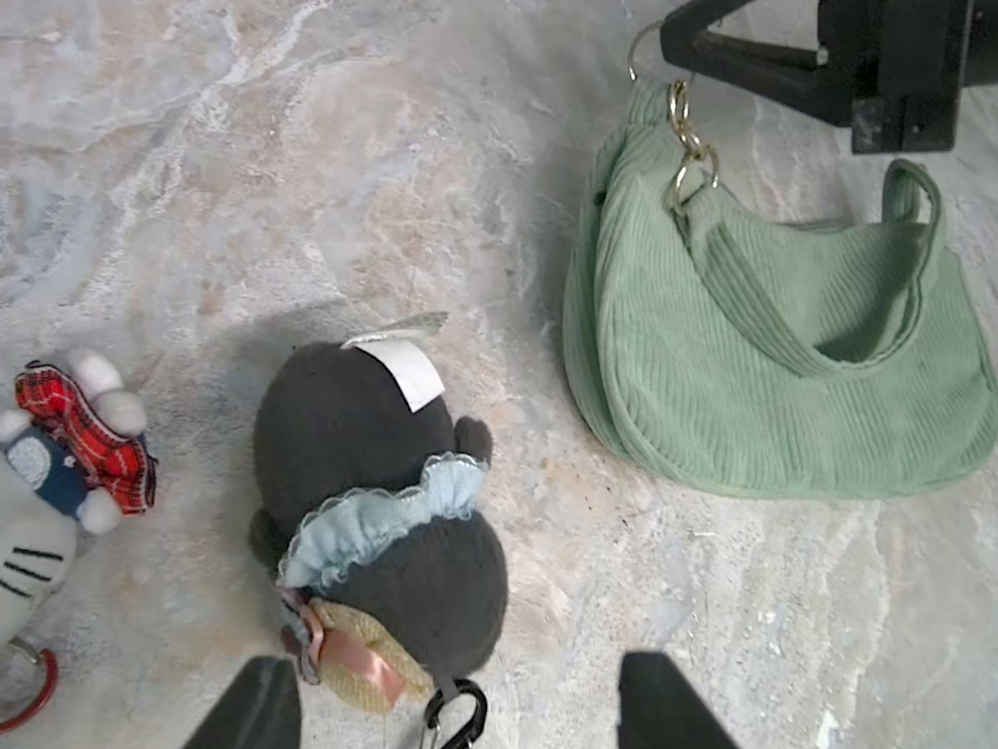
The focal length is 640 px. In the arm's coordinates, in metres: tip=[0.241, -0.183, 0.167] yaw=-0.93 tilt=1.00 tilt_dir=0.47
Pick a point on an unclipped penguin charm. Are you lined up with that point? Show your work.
Unclipped penguin charm: at (385, 581)
Where the gripper would land if it went straight down: (358, 696)
Offset right in the image ≈ 0.005 m
Offset up in the image ≈ 0.029 m
Image right, in the arm's axes = (cos(yaw), sin(yaw)) = (cos(-0.93), sin(-0.93)) = (0.598, -0.802)
Image up, in the arm's axes = (-sin(yaw), cos(yaw)) = (0.802, 0.598)
Move = offset right · image right + offset up · image up = 0.005 · (0.598, -0.802) + 0.029 · (0.802, 0.598) = (0.026, 0.013) m
New position = tip + move = (0.241, -0.183) + (0.026, 0.013) = (0.267, -0.170) m
Distance to move = √(0.026² + 0.013²) = 0.029 m
Lined up (within 0.02 m)? 0.029 ≥ 0.02, so no
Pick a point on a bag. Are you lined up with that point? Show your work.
Bag: at (772, 374)
Where the gripper would land if it went straight down: (358, 696)
Offset right in the image ≈ 0.193 m
Offset up in the image ≈ 0.128 m
Image right, in the arm's axes = (cos(yaw), sin(yaw)) = (cos(-0.93), sin(-0.93)) = (0.598, -0.802)
Image up, in the arm's axes = (-sin(yaw), cos(yaw)) = (0.802, 0.598)
Move = offset right · image right + offset up · image up = 0.193 · (0.598, -0.802) + 0.128 · (0.802, 0.598) = (0.218, -0.078) m
New position = tip + move = (0.241, -0.183) + (0.218, -0.078) = (0.459, -0.261) m
Distance to move = √(0.218² + (-0.078)²) = 0.232 m
Lined up (within 0.02 m)? 0.232 ≥ 0.02, so no
